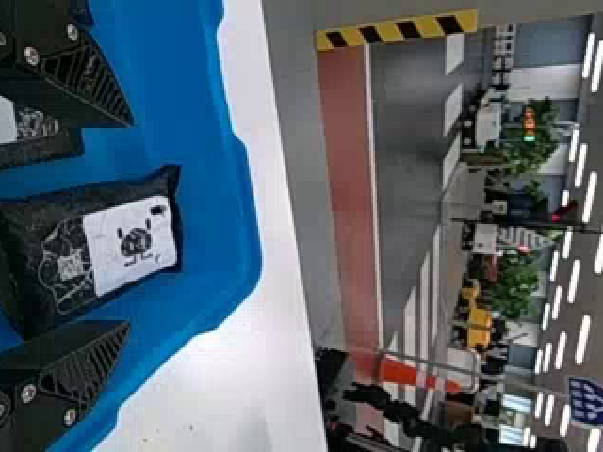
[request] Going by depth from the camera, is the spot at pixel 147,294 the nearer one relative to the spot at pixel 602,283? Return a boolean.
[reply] True
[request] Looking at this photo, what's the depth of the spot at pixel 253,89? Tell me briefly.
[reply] Estimated at 0.44 m.
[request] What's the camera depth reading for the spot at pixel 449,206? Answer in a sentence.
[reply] It's 7.22 m away.
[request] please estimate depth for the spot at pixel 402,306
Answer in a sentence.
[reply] I'd say 4.81 m.
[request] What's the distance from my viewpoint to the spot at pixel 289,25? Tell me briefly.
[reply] Roughly 1.97 m.
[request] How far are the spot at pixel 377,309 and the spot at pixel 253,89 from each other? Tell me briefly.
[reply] Somewhere around 3.67 m.
